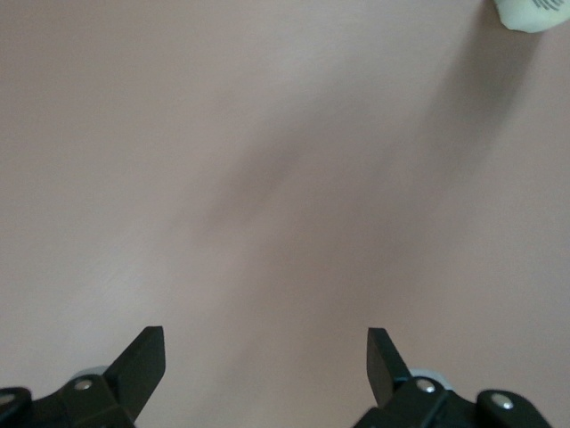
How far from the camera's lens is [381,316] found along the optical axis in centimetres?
34.1

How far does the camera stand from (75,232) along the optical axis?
0.938ft

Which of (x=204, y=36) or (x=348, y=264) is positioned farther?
(x=348, y=264)

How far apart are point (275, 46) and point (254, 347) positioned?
0.894 ft

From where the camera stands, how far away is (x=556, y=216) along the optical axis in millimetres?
368

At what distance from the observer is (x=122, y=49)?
0.281 m

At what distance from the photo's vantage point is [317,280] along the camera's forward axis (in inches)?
12.85

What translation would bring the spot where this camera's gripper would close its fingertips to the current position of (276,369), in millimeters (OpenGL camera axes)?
(0, -82, -162)

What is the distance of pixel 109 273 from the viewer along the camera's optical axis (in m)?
0.293

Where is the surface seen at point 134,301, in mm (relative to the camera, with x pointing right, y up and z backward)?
(-134, -73, -298)

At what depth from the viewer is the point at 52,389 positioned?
0.292 m

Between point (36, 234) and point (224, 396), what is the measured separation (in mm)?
216

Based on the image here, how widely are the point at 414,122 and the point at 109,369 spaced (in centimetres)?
31.6

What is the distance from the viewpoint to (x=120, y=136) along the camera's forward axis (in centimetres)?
28.6

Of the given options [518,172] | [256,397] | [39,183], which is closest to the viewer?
[39,183]

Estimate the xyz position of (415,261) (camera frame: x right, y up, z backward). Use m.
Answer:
(0.127, -0.044, -0.343)

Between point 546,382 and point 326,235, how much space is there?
30.8cm

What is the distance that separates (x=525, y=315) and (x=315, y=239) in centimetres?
25.1

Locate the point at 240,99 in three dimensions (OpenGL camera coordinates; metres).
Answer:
(-0.042, 0.103, -0.301)

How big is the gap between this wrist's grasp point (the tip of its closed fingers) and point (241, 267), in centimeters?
15.3

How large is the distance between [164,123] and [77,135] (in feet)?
0.230

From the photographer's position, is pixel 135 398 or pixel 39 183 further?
pixel 39 183

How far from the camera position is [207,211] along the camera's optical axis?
30.4 cm

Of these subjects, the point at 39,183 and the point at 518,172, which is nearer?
the point at 39,183

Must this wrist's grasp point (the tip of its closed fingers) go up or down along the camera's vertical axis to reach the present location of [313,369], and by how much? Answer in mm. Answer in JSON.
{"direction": "down", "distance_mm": 85}

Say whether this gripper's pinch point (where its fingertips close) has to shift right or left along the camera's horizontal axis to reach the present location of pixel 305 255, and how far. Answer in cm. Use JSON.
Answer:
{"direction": "right", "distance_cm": 2.7}

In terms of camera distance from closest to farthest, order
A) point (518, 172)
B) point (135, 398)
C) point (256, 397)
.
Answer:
point (135, 398) < point (256, 397) < point (518, 172)
